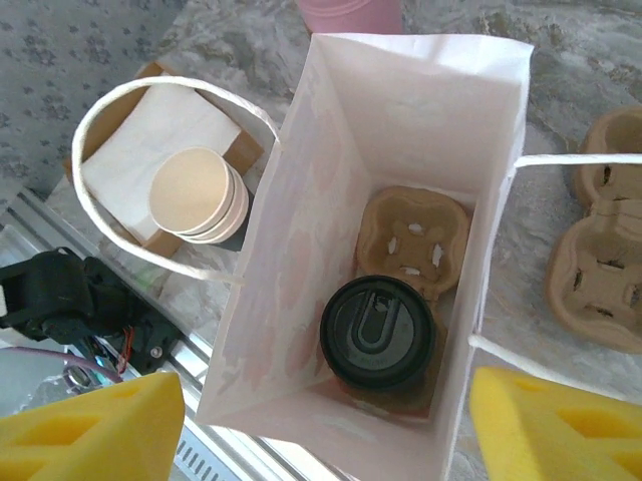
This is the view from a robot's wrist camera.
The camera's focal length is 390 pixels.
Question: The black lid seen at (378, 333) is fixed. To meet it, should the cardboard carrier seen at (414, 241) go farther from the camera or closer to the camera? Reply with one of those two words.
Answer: closer

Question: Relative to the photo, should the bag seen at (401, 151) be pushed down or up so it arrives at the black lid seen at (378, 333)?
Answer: down

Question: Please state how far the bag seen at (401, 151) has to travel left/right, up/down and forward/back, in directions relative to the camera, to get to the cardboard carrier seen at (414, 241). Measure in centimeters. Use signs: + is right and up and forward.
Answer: [+3.6, -7.3, +10.9]

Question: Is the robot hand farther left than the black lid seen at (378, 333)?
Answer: Yes

